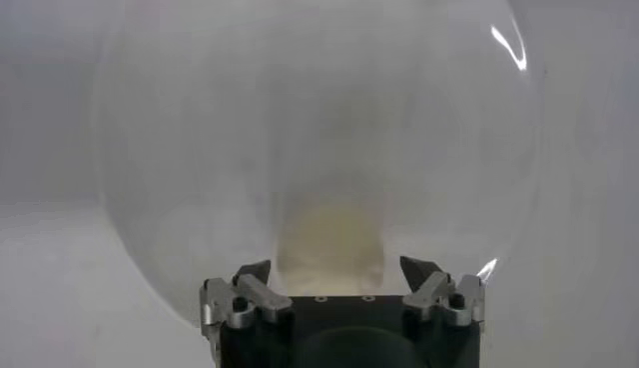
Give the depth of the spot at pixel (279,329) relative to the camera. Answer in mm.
144 millimeters

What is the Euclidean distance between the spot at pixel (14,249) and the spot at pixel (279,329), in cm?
18.0 centimeters

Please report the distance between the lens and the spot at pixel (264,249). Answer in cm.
23.1 centimeters

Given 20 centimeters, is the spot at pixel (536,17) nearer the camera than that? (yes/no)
no

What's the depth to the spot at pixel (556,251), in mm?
303 millimeters

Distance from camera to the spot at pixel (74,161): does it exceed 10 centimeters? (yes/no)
yes

